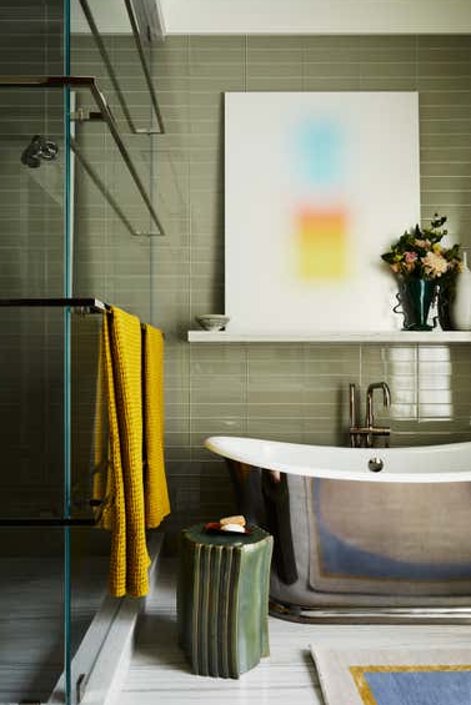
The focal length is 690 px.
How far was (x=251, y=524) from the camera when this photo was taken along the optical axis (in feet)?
8.82

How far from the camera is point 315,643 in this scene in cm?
244

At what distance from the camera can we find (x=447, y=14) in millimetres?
3519

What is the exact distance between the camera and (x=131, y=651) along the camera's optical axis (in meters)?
2.34

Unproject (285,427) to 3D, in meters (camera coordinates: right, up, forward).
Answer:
(0.26, -0.38, 3.50)

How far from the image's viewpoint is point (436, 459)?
3.28 meters

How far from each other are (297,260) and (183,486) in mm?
1294

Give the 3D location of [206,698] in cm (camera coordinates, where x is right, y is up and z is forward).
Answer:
(-9, -104, 206)

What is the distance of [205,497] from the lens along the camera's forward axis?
138 inches

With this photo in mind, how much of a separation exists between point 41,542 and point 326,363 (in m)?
2.20

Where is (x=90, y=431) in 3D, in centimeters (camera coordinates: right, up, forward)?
(-38, -20, 179)

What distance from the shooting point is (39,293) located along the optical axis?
1500mm

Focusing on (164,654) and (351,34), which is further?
(351,34)

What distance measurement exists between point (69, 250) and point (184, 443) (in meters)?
2.08

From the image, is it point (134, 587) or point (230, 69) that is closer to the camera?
point (134, 587)

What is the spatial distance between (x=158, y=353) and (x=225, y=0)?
1889mm

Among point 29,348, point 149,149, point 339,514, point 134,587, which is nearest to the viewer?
point 29,348

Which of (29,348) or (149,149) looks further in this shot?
(149,149)

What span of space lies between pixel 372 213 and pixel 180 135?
1.07 metres

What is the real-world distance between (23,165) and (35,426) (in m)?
0.56

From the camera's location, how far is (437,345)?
3515 millimetres

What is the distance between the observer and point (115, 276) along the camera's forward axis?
228cm

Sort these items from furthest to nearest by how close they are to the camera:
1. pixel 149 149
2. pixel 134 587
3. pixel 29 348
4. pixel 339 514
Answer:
pixel 149 149 > pixel 339 514 > pixel 134 587 > pixel 29 348
